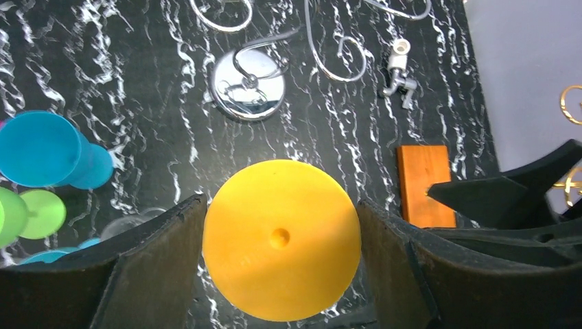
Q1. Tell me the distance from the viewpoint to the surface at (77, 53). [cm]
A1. 49.7 cm

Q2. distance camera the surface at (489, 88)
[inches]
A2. 29.5 in

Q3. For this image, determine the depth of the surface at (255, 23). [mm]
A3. 595 mm

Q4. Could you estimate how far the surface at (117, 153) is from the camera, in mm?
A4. 497 mm

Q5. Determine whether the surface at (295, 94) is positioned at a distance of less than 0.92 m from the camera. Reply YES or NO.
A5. YES

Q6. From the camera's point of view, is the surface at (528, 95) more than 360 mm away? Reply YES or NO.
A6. YES

